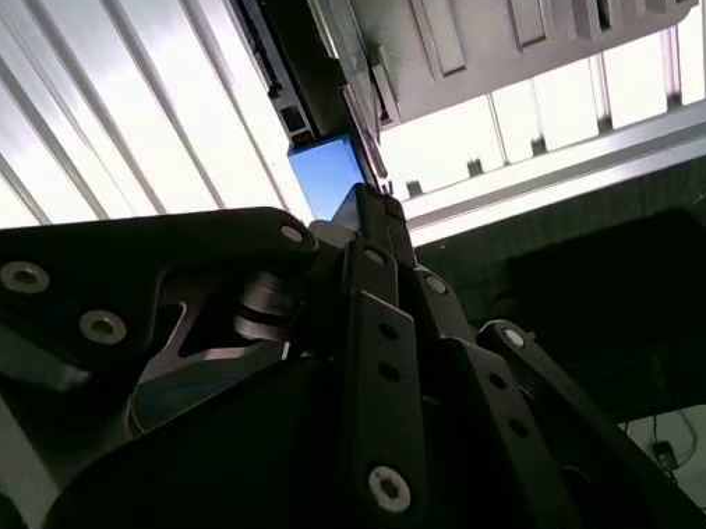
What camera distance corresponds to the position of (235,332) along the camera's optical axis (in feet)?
0.354

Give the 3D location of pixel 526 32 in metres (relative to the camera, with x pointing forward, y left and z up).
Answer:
(0.288, -0.090, 0.121)

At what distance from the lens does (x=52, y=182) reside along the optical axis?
34.8 cm

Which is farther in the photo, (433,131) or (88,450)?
(433,131)

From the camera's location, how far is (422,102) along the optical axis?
1.038 feet

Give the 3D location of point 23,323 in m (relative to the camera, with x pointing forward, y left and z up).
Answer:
(0.067, 0.041, -0.007)

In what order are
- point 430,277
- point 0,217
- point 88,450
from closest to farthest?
point 88,450 < point 430,277 < point 0,217

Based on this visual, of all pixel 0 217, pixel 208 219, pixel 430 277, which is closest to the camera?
pixel 208 219

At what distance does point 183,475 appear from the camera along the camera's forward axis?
0.206 ft

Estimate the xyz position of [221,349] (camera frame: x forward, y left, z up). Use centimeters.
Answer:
(10.7, 2.6, -1.7)

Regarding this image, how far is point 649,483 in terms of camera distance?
3.66 inches

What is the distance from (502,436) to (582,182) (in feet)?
1.009

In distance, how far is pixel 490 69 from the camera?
30.5cm

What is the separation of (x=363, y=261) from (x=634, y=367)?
1.079 metres

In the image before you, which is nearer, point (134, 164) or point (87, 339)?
point (87, 339)

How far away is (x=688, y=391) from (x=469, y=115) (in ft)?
3.246

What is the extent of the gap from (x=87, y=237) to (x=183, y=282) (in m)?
0.017

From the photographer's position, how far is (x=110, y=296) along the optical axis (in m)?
0.078

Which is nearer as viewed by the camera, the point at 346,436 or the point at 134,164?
the point at 346,436

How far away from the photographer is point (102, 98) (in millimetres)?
319

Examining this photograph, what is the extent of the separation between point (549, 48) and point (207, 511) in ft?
0.991

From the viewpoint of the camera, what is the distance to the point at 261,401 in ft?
0.256

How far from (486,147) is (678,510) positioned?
27.5 centimetres
